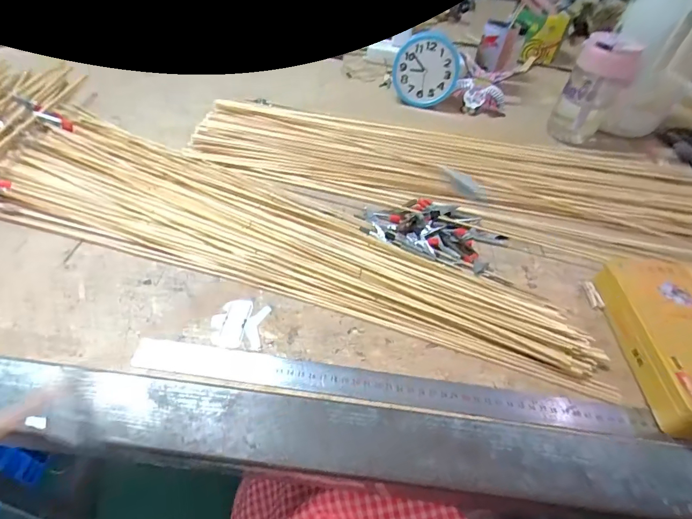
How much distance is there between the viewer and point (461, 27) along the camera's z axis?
3.438 feet

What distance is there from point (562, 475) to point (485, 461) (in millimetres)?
60

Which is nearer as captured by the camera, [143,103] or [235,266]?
[235,266]

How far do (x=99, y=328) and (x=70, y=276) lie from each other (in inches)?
3.19

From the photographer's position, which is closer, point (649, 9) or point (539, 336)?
point (539, 336)

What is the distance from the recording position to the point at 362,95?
0.756m

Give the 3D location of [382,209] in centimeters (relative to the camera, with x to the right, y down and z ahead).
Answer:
(4.8, -6.5, 50.7)

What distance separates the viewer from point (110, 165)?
501 millimetres

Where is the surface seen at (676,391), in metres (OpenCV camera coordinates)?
(0.287, 0.114, 0.333)

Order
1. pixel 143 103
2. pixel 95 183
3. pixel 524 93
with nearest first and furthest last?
pixel 95 183, pixel 143 103, pixel 524 93

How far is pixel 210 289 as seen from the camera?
0.402m

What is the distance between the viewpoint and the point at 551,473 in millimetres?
308

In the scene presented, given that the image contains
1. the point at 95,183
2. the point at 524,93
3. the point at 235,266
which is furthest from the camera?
the point at 524,93

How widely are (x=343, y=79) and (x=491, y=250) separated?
50.7 cm

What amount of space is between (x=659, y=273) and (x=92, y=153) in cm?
70.7

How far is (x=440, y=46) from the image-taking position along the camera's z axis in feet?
2.184

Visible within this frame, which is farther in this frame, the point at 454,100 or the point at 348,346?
the point at 454,100

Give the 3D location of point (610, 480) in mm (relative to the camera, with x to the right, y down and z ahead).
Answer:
(213, 178, 309)

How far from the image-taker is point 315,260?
42.5cm

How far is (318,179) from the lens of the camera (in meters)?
0.541

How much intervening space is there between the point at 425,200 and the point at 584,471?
338 millimetres

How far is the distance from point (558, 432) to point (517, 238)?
0.245 metres

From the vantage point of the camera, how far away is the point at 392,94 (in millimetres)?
752
